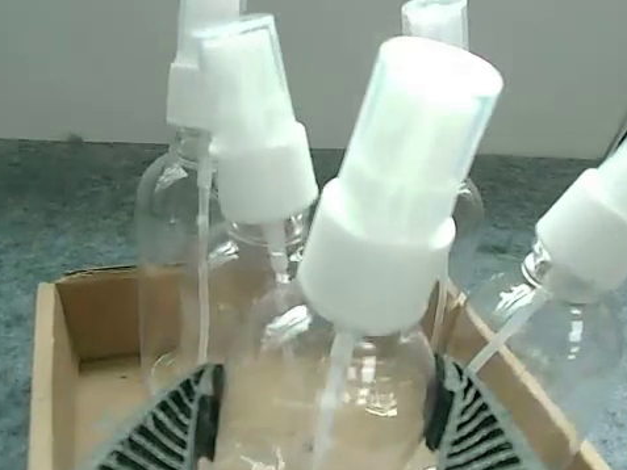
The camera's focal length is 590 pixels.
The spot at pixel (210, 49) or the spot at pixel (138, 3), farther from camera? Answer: the spot at pixel (138, 3)
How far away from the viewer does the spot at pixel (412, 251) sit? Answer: approximately 9 centimetres
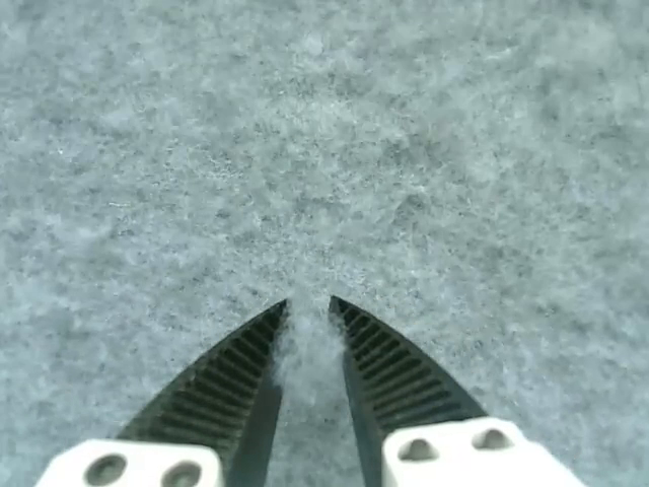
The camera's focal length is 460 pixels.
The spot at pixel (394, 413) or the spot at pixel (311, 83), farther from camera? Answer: the spot at pixel (311, 83)
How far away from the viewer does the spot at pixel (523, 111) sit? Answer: approximately 14 centimetres
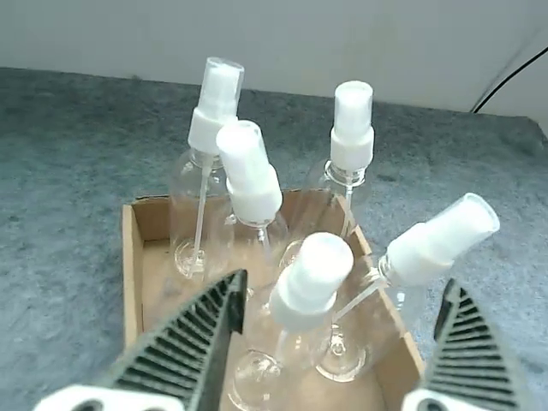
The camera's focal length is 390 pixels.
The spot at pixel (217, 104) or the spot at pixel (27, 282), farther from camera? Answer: the spot at pixel (27, 282)
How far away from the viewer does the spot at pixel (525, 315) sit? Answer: approximately 30 centimetres
